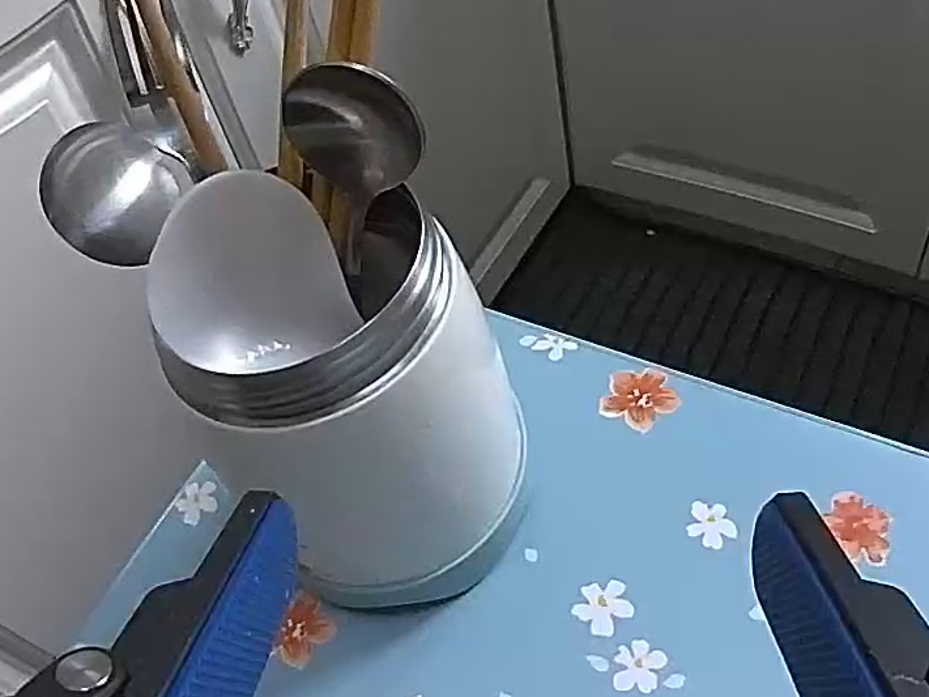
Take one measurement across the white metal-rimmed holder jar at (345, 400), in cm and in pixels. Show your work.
Actual span: about 8.8 cm
Edges: (205, 451), (495, 346)
Apparent span = sqrt((495 - 205)^2 + (451 - 346)^2) = 308 px
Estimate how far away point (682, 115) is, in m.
0.893
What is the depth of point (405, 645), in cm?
26.2
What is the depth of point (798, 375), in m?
0.898
